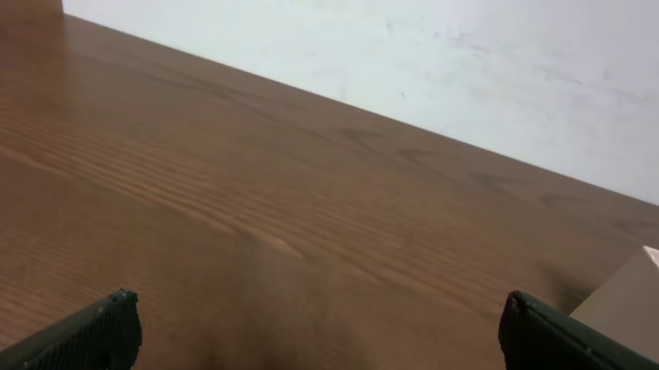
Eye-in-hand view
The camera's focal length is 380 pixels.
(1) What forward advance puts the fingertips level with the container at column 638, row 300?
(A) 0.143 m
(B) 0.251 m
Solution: A
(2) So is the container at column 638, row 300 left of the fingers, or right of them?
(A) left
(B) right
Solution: B
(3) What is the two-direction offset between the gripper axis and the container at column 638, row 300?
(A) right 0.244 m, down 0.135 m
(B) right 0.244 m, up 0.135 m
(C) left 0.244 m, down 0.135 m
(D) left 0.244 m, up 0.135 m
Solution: A
